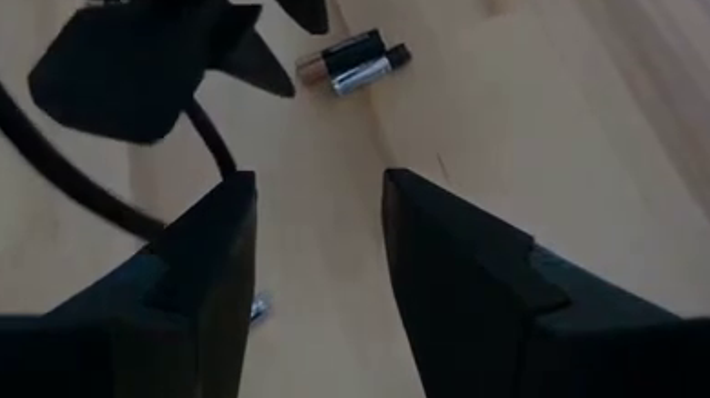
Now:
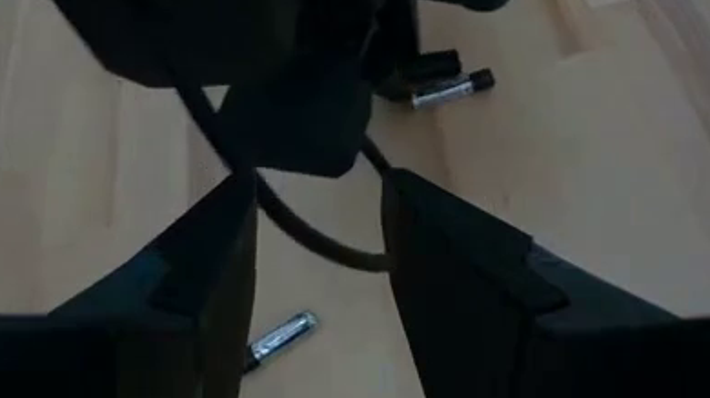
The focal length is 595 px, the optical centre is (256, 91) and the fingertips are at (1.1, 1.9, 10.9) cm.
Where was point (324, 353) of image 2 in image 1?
[281, 336]
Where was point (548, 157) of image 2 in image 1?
[477, 124]
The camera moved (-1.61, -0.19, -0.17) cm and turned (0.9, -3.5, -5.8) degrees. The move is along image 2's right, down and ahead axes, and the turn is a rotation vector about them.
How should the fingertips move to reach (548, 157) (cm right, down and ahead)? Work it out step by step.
Same point in image 1: (477, 124)
Lens distortion: small
With the camera's turn undone = (477, 124) rotated by (-0.9, 3.5, 5.8) degrees = (515, 159)
Parallax in x = 515 − 548 = -33 px
Pixels from centre = 515 − 256 = 259 px
Depth = (focal length × move right − pixels from centre × move ahead) / parallax = (595 × (-1.61) − 259 × (-0.17)) / (-33) = (-957.95 − (-44.03)) / (-33) = -913.92 / (-33) = 27.7 cm
Right of the camera = (x − centre x) × depth / focal length = (548 − 256) × 27.7 / 595 = 13.6 cm
Down from the camera = (y − centre y) × depth / focal length = (157 − 91) × 27.7 / 595 = 3.1 cm
From the fingertips = (right, down, depth) − fingertips = (13.6, 3.1, 27.7) − (1.1, 1.9, 10.9) = (12.5, 1.2, 16.8) cm
Between the fingers? no
